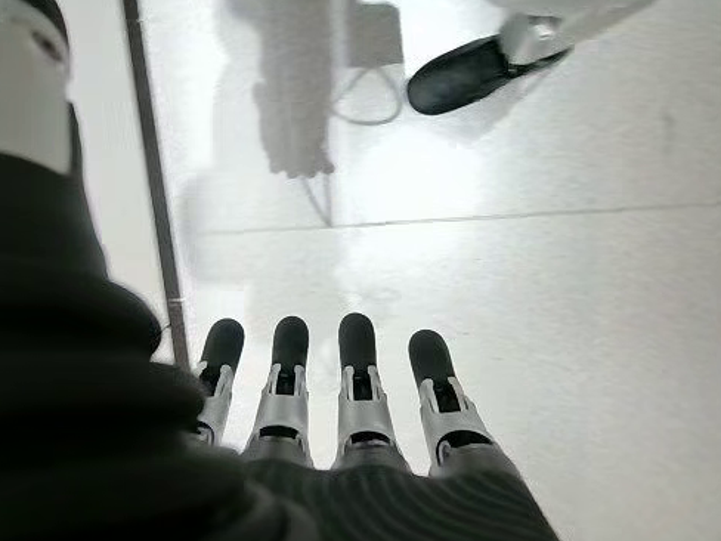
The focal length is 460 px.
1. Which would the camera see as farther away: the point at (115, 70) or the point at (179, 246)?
point at (179, 246)
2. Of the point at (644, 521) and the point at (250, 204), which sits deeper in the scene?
point at (644, 521)
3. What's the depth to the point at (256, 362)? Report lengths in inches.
27.4
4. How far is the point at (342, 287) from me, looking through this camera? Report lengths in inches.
27.0
